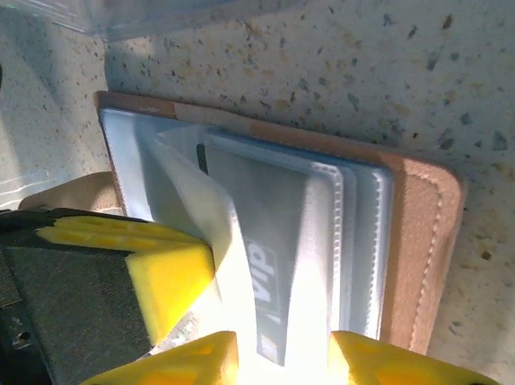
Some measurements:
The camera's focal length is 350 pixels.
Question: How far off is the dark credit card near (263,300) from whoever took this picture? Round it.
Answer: about 13 centimeters

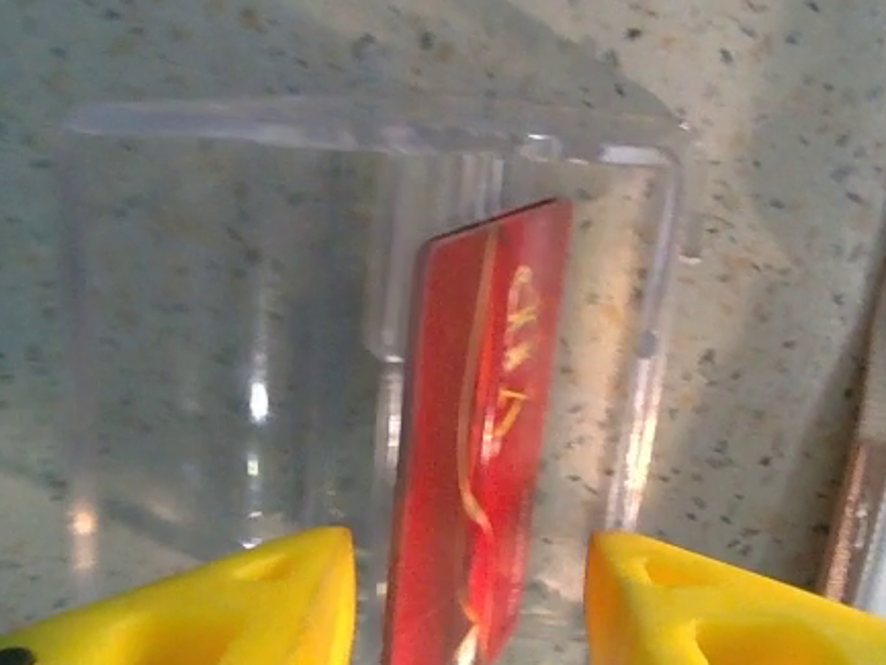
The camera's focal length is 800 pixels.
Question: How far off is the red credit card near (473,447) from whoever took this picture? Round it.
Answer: about 12 centimeters

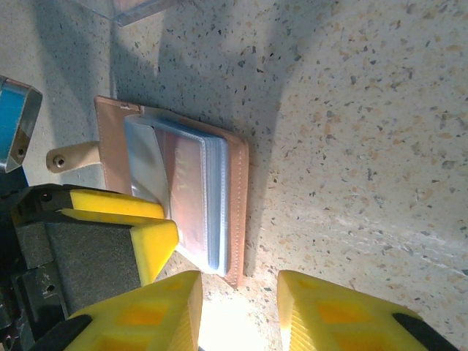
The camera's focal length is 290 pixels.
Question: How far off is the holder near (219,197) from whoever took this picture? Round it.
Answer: about 16 centimeters

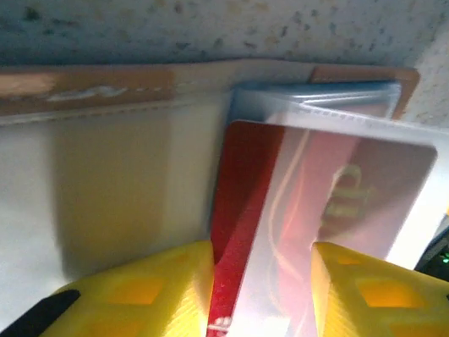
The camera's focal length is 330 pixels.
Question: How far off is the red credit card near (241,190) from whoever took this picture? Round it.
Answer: about 9 centimeters

